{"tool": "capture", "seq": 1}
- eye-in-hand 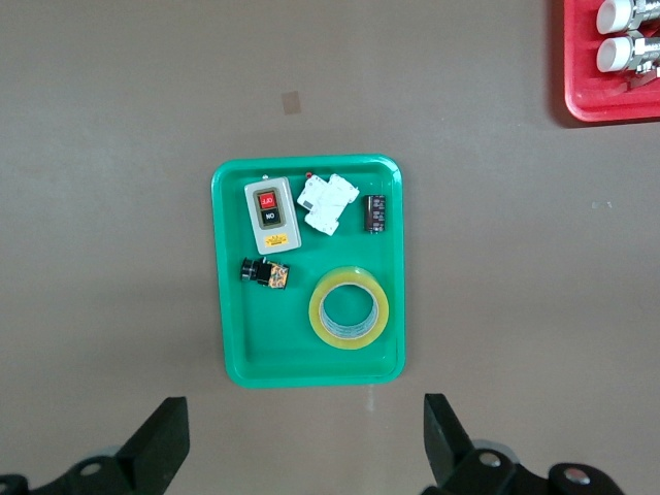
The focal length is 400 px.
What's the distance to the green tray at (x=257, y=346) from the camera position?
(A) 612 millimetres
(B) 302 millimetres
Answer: (A) 612 millimetres
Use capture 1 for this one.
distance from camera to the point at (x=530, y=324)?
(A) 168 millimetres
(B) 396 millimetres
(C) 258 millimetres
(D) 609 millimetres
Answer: (D) 609 millimetres
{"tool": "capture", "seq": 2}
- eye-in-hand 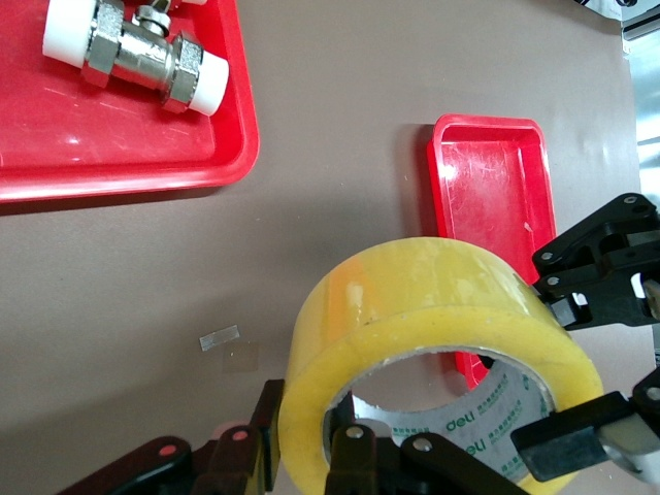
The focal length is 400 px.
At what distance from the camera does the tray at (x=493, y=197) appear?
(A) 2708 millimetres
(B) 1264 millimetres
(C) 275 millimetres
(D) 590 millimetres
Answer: (D) 590 millimetres
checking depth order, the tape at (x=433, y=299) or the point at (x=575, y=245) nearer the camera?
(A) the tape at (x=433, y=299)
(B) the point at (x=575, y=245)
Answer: (A) the tape at (x=433, y=299)
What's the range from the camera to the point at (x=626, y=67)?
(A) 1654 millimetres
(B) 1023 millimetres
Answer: (B) 1023 millimetres
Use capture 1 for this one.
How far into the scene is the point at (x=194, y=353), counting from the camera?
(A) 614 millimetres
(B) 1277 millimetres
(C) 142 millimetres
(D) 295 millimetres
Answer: (A) 614 millimetres
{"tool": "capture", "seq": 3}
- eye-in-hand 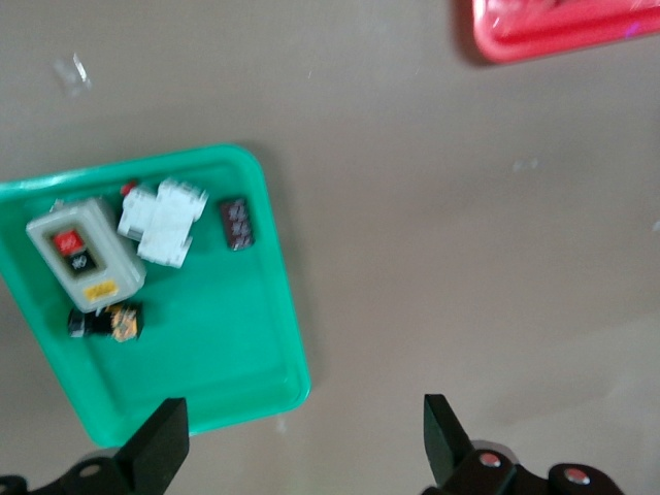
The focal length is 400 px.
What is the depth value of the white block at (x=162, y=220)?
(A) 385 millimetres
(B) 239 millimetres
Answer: (A) 385 millimetres
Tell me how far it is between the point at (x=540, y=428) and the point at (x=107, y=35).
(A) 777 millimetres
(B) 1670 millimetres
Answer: (A) 777 millimetres
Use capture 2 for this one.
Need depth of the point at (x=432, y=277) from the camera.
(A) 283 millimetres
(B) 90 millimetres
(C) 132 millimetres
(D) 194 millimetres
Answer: (C) 132 millimetres
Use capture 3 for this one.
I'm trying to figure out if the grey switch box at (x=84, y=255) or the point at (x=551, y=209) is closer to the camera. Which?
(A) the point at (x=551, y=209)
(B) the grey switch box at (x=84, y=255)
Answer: (B) the grey switch box at (x=84, y=255)
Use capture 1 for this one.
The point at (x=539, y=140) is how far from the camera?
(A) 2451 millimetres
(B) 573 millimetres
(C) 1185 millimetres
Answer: (B) 573 millimetres
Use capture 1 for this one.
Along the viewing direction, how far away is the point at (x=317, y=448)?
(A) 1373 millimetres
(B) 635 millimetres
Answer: (B) 635 millimetres
